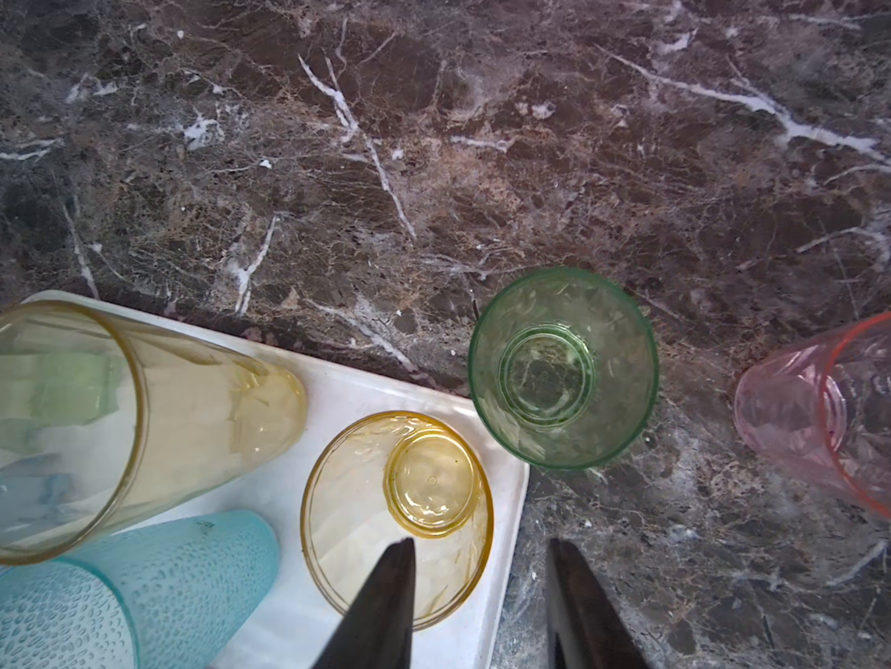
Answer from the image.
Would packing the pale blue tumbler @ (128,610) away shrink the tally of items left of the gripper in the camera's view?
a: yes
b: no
a
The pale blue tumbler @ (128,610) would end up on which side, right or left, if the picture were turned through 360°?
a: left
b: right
a
